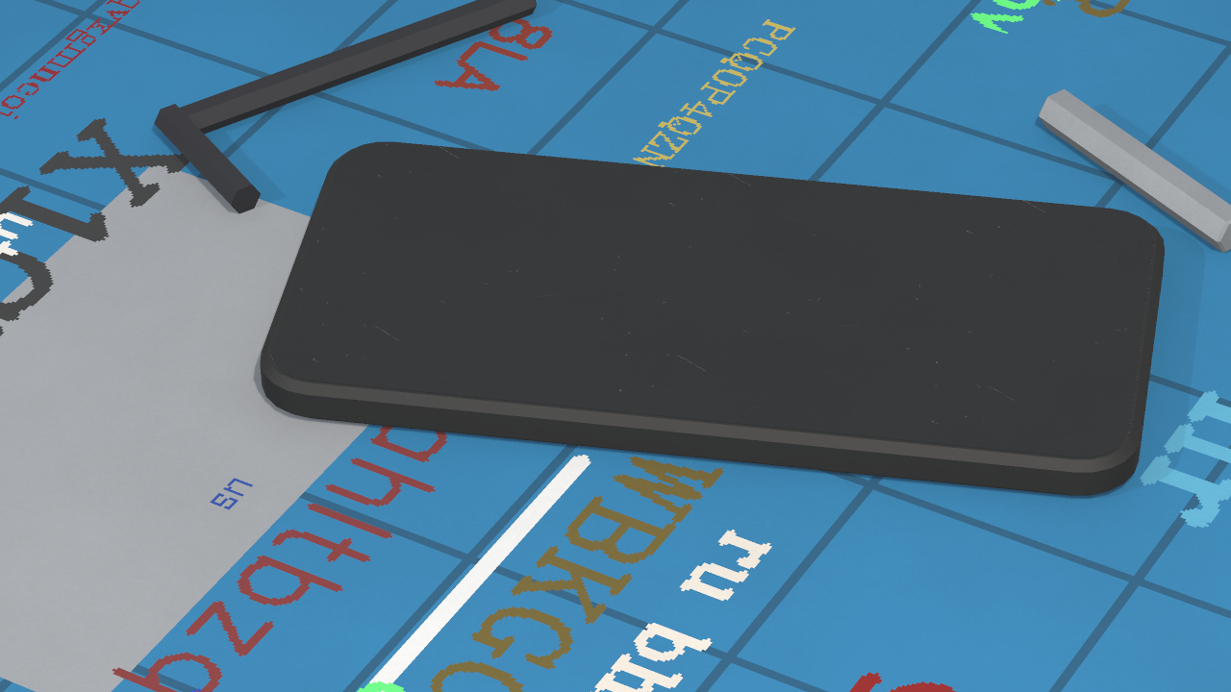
The hex key seen at (314, 81) from the phone seen at (722, 317), distance, in m?
=> ~0.110 meters.
Point (115, 425) from point (942, 424), distance, in m?
=> ~0.144 meters.
Point (52, 237) from point (1022, 228), distance, in m?
=> ~0.177 meters.
Point (56, 135) from point (1144, 343), distance, in m?
=> ~0.212 meters.
The hex key seen at (314, 81) is how far from the camera, in m?
=> ~0.873 meters.
depth from camera for point (384, 111)
Answer in m.
=> ~0.871 meters.
The phone seen at (722, 317) is how far from the camera, in m?
=> ~0.808 meters.
Depth estimate for point (1022, 228), please. Answer in m.
=> ~0.827 meters.
